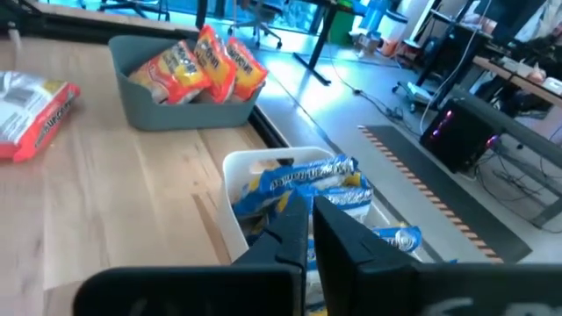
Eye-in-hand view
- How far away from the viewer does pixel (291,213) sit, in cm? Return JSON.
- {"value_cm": 8.7}
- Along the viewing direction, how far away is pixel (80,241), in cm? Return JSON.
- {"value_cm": 25.3}
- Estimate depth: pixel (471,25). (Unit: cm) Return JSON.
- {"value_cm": 285.9}
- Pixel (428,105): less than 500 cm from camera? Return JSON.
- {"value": true}
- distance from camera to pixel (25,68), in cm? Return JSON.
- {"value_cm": 41.0}
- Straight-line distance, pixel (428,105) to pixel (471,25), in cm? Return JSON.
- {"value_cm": 88.5}
